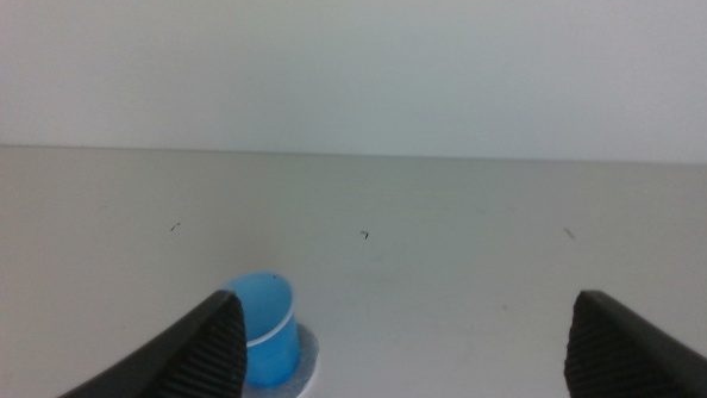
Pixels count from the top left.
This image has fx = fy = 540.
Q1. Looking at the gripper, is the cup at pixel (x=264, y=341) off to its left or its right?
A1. Left, I think.

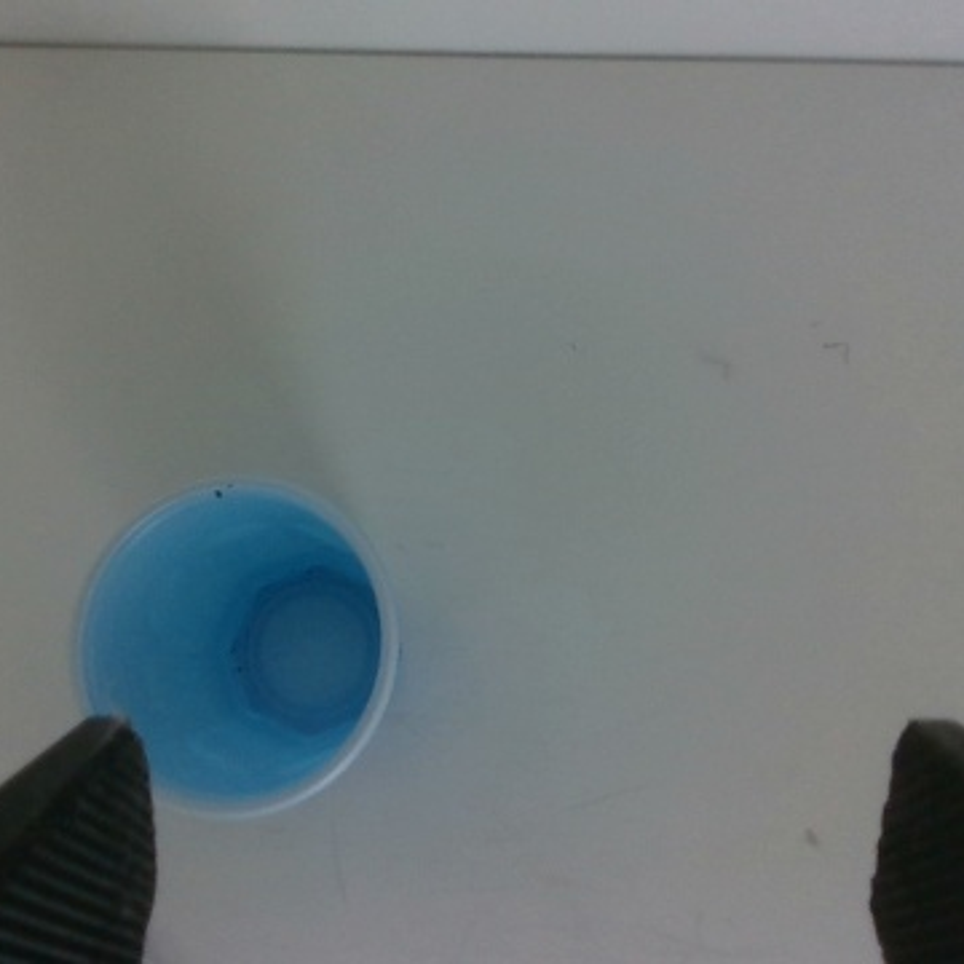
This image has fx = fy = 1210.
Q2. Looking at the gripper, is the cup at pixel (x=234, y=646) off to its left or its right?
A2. Left, I think.

